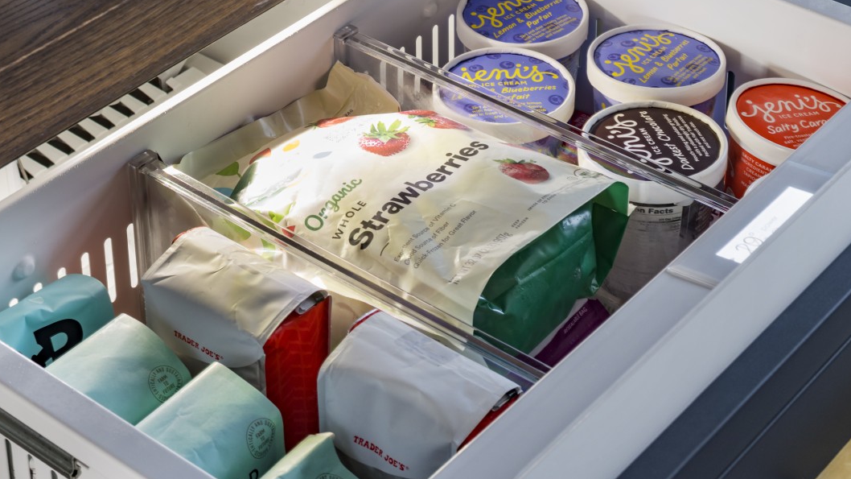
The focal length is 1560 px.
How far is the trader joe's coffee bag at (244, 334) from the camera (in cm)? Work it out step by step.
Edges: (142, 277), (318, 420)
Real size ≈ 11.8 cm
Size in pixels = √((318 - 142)² + (420 - 277)²) = 227 px
Distance from the camera = focal length × real size / size in pixels = 1560 × 11.8 / 227 = 81.1 cm
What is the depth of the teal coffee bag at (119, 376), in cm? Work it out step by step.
Edges: (49, 366), (190, 378)
Real size ≈ 7.1 cm
Size in pixels = √((190 - 49)² + (378 - 366)²) = 142 px
Distance from the camera = focal length × real size / size in pixels = 1560 × 7.1 / 142 = 78.0 cm
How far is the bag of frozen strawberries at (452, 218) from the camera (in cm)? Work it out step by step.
Edges: (287, 137), (596, 291)
Real size ≈ 19.4 cm
Size in pixels = √((596 - 287)² + (291 - 137)²) = 345 px
Distance from the camera = focal length × real size / size in pixels = 1560 × 19.4 / 345 = 87.7 cm
